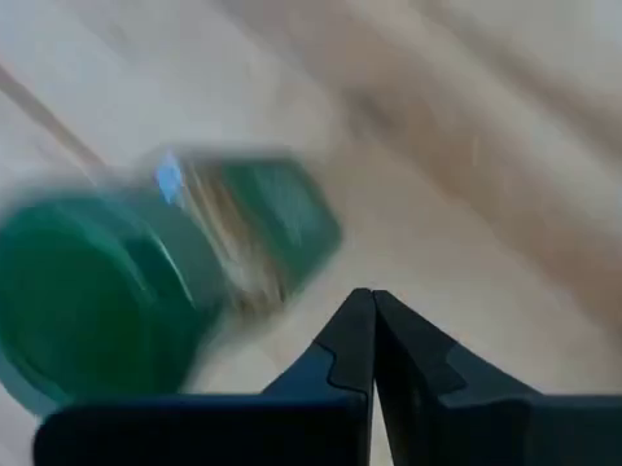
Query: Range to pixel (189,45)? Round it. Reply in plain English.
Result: The depth of pixel (189,45) is 17 cm.
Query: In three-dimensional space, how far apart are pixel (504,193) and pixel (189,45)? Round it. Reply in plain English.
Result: The 3D distance between pixel (504,193) and pixel (189,45) comes to 13 cm.
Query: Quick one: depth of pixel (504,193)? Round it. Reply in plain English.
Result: The camera is separated from pixel (504,193) by 15 cm.
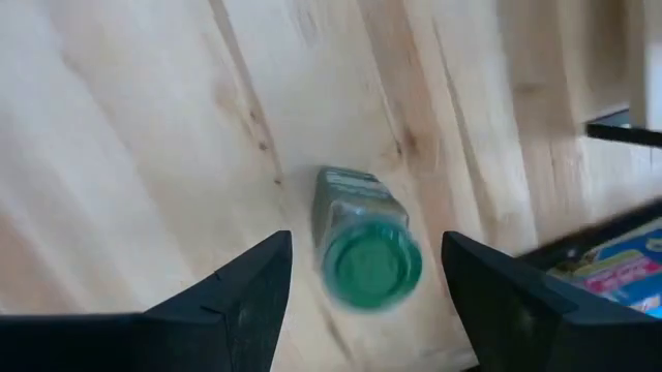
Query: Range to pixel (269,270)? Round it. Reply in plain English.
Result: The depth of pixel (269,270) is 8 cm.
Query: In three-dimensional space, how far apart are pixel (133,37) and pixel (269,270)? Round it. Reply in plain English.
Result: The 3D distance between pixel (133,37) and pixel (269,270) comes to 20 cm.
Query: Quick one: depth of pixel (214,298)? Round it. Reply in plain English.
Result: The camera is separated from pixel (214,298) by 6 cm.
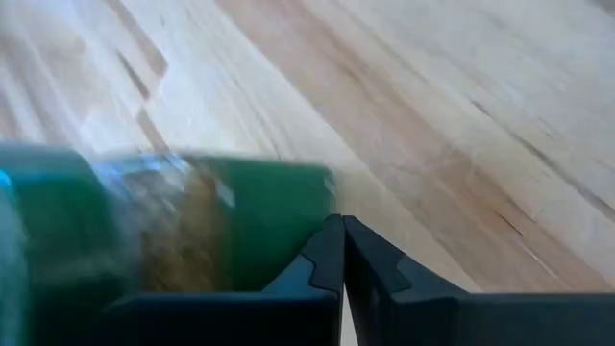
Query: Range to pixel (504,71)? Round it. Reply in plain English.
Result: The depth of pixel (504,71) is 11 cm.
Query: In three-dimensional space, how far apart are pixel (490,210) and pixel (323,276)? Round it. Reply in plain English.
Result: The 3D distance between pixel (490,210) and pixel (323,276) comes to 8 cm.
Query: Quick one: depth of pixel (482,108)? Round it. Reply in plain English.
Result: The camera is separated from pixel (482,108) by 11 cm.
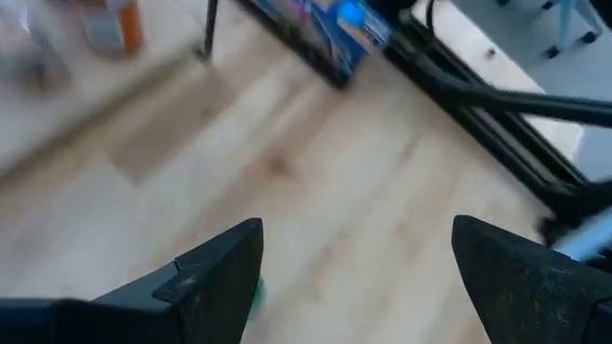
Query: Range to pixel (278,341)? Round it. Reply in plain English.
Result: The depth of pixel (278,341) is 32 cm.
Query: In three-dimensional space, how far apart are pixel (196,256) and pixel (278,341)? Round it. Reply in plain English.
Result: The 3D distance between pixel (196,256) and pixel (278,341) comes to 28 cm.
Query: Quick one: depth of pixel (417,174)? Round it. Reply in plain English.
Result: The camera is separated from pixel (417,174) by 42 cm.
